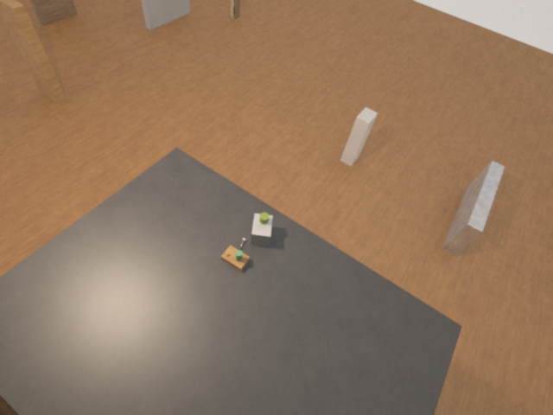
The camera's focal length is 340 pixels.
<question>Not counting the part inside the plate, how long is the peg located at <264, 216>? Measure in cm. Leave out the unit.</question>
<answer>2.1</answer>
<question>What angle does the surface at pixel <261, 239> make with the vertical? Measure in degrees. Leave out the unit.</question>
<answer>1</answer>
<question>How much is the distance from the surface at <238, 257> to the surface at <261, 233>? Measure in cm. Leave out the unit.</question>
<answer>8.5</answer>
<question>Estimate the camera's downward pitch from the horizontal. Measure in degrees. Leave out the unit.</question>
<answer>53</answer>
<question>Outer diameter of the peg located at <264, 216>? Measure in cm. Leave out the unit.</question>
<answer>2.4</answer>
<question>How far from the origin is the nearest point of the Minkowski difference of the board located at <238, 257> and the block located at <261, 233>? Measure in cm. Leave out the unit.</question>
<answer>4.0</answer>
